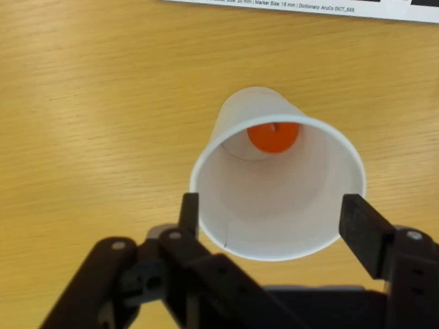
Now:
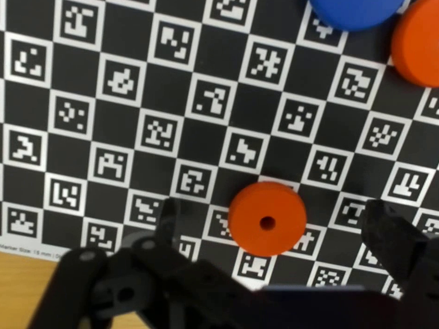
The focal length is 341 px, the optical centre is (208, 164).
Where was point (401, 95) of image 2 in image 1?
out of view
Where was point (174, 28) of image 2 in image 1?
out of view
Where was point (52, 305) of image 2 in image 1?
on the gripper
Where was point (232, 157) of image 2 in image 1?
out of view
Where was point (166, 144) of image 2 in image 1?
out of view
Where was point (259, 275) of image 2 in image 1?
out of view
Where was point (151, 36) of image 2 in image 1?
out of view
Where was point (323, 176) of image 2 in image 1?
out of view
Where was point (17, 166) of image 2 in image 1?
out of view
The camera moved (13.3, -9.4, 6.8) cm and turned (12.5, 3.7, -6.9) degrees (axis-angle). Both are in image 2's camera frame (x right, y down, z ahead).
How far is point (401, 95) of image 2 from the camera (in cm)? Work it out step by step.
Match in image 1: out of view, so can't triangulate
Estimated depth ≈ 14.8 cm
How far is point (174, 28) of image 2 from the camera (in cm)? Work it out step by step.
Match in image 1: out of view, so can't triangulate
Estimated depth ≈ 14.1 cm
